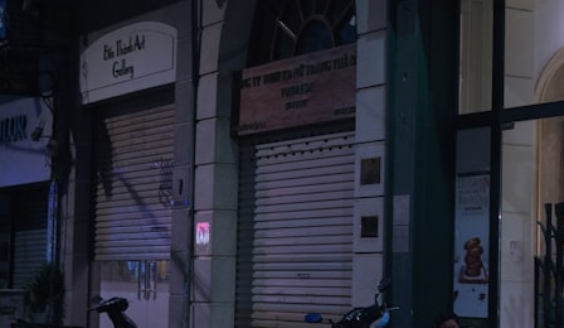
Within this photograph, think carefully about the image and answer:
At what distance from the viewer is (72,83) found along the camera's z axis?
22.8m

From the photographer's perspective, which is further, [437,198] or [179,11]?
[179,11]

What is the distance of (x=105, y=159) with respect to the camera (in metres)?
22.2

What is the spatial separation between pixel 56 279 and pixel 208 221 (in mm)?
4520

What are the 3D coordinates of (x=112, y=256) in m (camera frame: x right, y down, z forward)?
(-2.61, 1.43, 21.64)

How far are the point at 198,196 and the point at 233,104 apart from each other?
1329mm

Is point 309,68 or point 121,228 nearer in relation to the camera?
point 309,68

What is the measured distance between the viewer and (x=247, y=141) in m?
18.3

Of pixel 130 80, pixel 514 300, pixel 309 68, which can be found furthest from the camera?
pixel 130 80

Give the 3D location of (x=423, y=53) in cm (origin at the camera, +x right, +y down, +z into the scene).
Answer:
(149, -116, 1462)

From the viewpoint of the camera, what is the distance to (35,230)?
2440 centimetres

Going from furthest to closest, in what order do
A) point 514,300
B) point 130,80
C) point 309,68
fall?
point 130,80 → point 309,68 → point 514,300

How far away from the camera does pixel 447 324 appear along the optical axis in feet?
44.3

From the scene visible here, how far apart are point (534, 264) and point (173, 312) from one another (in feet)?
20.7

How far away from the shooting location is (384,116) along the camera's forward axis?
1500 cm

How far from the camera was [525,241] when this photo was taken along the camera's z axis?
1424 centimetres

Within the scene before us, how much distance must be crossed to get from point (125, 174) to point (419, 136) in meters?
7.90

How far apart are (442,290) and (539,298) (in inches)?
39.8

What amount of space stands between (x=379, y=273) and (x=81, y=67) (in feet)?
29.8

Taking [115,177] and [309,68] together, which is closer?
[309,68]

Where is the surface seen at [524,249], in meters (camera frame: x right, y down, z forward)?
(2.49, 0.88, 14.22)

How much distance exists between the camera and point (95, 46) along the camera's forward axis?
72.1 ft

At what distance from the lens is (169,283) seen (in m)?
19.4
